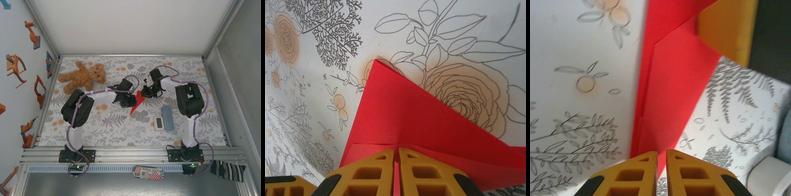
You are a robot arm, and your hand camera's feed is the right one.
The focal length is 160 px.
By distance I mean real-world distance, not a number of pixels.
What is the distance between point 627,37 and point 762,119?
16.5 cm

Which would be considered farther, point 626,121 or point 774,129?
point 774,129

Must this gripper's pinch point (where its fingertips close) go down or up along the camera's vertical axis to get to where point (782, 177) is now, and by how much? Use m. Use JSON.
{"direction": "down", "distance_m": 0.050}

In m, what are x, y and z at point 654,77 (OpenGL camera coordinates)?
(-0.002, 0.012, -0.095)

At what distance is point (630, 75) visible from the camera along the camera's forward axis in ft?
0.289

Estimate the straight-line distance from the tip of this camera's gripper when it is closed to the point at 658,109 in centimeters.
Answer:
2.9

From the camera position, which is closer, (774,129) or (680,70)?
(680,70)

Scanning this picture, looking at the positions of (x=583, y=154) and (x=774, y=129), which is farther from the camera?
(x=774, y=129)

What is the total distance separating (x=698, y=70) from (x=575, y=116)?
0.080m

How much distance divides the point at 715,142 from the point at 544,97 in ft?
0.423

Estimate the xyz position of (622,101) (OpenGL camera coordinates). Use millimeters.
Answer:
(-20, -2, -89)

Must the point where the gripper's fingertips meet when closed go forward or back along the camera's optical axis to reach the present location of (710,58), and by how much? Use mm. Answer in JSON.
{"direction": "forward", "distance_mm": 19}

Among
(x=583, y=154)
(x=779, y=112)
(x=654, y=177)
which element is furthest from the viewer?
(x=779, y=112)

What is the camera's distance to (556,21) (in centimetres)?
6.7

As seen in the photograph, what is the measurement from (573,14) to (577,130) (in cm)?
5.4

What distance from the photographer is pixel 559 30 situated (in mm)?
68

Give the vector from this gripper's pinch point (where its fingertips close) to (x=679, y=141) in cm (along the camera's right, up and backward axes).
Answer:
(1.3, 0.3, -2.5)

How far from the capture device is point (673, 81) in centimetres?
10.2

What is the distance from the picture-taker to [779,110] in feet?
0.618

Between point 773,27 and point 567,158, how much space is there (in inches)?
4.41

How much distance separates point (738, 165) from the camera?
0.170 m

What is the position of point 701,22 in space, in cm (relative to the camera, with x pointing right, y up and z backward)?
(2.5, 4.5, -9.5)

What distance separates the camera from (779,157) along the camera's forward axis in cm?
20.2

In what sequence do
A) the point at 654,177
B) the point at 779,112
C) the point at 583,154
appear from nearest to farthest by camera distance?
the point at 654,177
the point at 583,154
the point at 779,112

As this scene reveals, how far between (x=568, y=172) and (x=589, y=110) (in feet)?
0.114

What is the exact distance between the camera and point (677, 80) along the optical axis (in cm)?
10.3

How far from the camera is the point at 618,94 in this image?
0.287ft
